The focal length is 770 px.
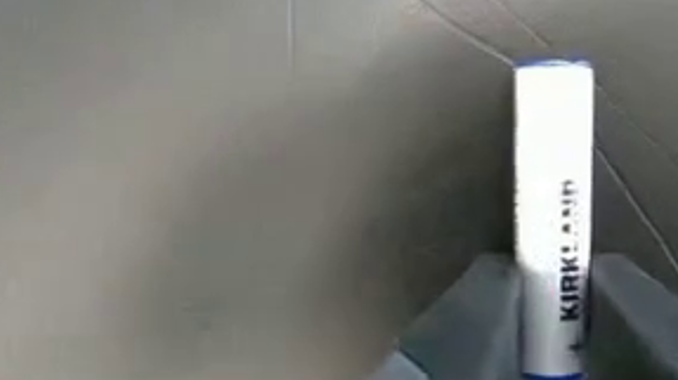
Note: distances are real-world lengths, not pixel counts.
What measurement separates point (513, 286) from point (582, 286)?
11 mm

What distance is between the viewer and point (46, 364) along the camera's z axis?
114 millimetres

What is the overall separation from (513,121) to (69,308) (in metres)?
0.065

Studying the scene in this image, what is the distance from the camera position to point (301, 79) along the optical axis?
0.103 m

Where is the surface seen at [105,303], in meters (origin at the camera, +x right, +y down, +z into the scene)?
(-0.031, 0.015, 0.112)

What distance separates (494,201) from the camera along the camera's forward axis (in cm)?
10.1

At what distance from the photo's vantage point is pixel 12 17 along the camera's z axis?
0.359 feet

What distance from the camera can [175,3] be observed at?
4.13 inches

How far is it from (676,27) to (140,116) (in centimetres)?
7.2

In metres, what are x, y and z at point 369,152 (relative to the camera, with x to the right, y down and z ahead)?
(0.004, -0.005, 0.102)

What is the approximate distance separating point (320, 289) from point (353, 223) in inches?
0.40

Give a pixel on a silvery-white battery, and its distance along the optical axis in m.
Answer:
[551, 204], 0.096 m

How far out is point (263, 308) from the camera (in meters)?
0.107

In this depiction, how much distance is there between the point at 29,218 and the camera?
11.2cm

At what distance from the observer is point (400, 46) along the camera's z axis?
3.95 inches
